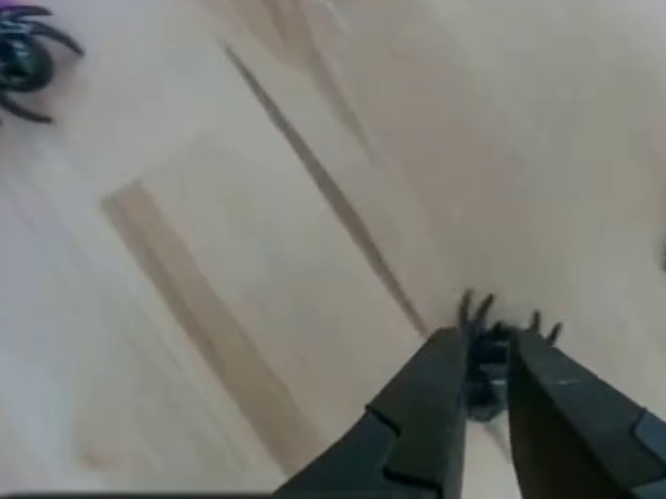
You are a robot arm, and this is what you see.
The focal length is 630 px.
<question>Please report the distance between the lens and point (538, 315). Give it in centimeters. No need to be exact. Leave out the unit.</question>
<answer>14</answer>
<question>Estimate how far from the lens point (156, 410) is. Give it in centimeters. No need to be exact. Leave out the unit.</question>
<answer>15</answer>
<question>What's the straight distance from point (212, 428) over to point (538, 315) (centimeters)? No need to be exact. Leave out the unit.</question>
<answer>8</answer>
